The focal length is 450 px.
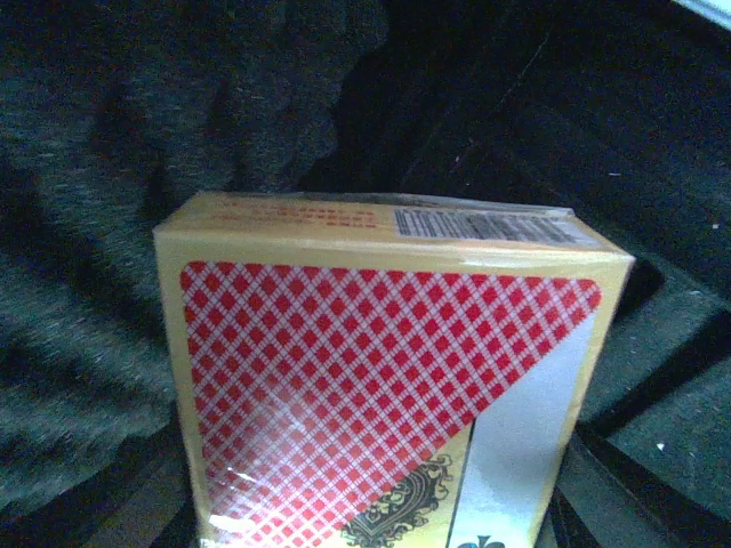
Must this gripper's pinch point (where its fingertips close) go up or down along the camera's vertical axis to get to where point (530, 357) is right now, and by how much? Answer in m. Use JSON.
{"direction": "up", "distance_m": 0.021}

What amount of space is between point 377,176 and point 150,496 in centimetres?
10.8

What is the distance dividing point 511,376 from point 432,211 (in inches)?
1.14

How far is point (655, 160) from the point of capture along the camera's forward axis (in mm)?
123

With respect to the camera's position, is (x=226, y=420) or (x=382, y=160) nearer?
(x=226, y=420)

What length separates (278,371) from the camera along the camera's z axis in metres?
0.068

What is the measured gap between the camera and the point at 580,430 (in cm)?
7.5

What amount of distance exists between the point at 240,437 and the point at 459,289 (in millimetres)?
43

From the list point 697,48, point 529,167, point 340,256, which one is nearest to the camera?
point 340,256

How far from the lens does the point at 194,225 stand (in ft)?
0.204

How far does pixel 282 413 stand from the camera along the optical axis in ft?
0.231

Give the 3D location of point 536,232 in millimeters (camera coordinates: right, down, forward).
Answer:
(26, -6, 69)

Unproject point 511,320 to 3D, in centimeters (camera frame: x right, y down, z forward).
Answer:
(2.1, 0.7, 6.6)

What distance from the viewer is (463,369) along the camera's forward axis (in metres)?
0.068

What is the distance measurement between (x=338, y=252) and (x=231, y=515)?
0.172ft

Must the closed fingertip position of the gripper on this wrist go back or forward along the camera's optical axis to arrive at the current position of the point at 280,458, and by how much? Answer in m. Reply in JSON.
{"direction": "back", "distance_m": 0.022}

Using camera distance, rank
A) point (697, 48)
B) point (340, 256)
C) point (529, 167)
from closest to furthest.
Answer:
point (340, 256)
point (697, 48)
point (529, 167)

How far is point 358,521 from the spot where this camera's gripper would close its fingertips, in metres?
0.020

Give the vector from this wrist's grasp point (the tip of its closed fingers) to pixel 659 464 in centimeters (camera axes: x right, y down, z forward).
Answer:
(9.3, 2.8, 4.7)

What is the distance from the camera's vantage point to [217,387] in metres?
0.069

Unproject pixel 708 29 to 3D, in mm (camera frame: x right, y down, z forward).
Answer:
(80, -57, 104)

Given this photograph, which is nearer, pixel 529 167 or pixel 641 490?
pixel 641 490

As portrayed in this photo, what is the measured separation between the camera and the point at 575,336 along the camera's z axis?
0.067 meters

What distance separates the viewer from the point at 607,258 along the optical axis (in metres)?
0.063

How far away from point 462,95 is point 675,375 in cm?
10.5

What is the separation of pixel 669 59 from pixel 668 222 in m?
0.042

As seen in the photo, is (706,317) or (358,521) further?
(706,317)
